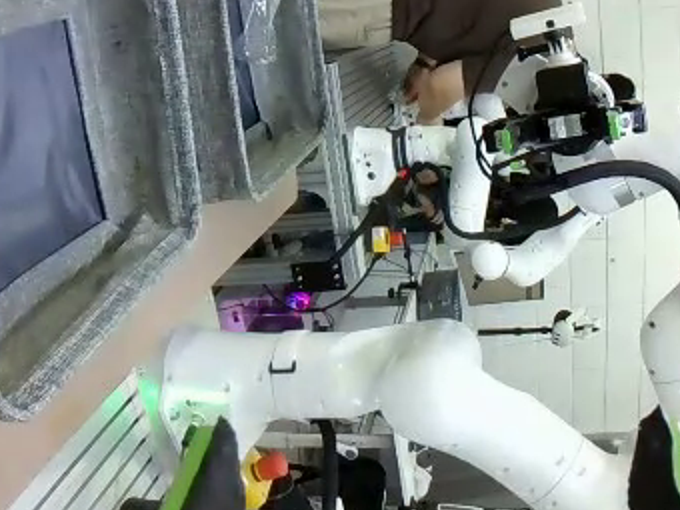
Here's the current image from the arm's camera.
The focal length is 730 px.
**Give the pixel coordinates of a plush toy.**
I can't see the plush toy here.

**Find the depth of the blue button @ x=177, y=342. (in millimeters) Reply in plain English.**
I don't see any blue button in this image.

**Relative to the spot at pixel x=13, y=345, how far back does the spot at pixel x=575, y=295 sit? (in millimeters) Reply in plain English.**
Around 3092 mm, I think.

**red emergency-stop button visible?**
Yes.

